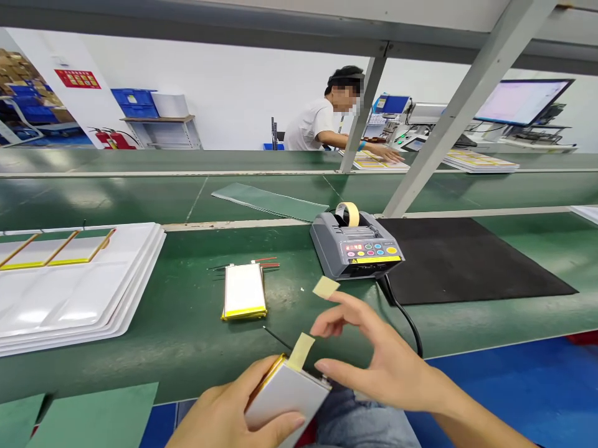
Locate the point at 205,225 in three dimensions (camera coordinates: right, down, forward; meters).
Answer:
(-0.264, 0.007, 0.544)

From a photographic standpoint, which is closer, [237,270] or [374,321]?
[374,321]

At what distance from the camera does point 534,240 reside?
0.668m

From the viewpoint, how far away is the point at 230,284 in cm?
34.2

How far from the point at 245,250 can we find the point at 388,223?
0.429m

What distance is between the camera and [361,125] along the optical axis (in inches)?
30.43

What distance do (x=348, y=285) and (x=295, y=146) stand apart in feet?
4.488

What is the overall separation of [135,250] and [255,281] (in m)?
0.278

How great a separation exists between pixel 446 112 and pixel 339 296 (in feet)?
1.674

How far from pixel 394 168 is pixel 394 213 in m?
0.591

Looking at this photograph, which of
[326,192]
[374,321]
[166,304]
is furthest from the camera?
[326,192]

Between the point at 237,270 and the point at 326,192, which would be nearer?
the point at 237,270

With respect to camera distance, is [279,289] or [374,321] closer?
[374,321]

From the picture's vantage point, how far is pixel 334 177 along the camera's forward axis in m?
0.979

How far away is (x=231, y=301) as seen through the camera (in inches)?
12.46

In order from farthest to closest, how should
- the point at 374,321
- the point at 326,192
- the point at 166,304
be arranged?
the point at 326,192
the point at 166,304
the point at 374,321

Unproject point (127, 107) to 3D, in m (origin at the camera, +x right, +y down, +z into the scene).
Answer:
(-2.119, -1.905, 2.324)

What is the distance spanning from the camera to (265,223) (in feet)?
1.886

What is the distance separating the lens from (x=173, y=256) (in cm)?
45.0

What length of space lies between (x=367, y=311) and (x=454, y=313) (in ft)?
1.070

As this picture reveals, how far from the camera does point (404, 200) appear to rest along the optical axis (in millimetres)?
571

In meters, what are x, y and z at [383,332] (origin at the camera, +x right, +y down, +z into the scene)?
(0.077, 0.131, 0.181)

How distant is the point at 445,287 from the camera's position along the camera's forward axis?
0.420m
